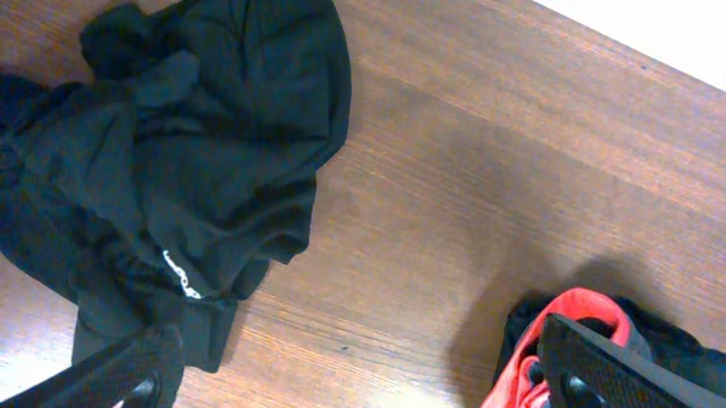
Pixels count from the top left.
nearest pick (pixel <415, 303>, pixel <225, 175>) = pixel <225, 175>
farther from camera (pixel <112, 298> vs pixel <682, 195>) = pixel <682, 195>
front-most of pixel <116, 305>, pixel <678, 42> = pixel <116, 305>
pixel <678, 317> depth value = 0.400 m
